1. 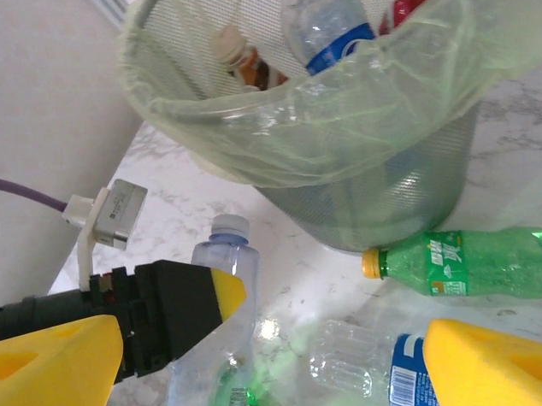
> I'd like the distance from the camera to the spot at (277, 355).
15.0 in.
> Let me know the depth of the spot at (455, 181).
12.3 in.
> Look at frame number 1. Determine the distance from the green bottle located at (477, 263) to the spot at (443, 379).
9.5 in.
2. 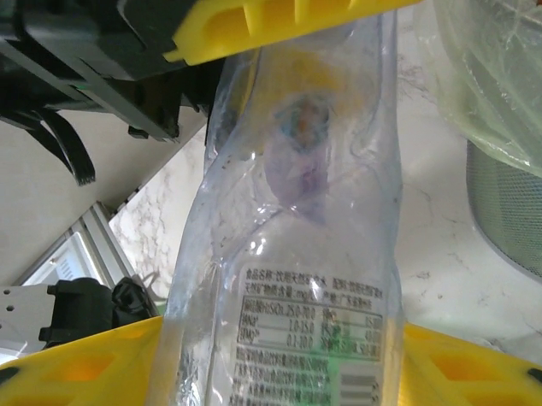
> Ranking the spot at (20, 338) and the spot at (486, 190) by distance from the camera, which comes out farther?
The spot at (20, 338).
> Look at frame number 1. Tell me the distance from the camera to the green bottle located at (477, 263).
11.2 in.
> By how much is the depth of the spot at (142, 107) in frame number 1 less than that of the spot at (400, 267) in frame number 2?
6.9 in.
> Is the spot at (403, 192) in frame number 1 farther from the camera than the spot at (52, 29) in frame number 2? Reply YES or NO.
YES.
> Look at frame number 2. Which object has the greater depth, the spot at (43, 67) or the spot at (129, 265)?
The spot at (129, 265).
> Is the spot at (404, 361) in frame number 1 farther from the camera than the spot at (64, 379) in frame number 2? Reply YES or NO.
YES.
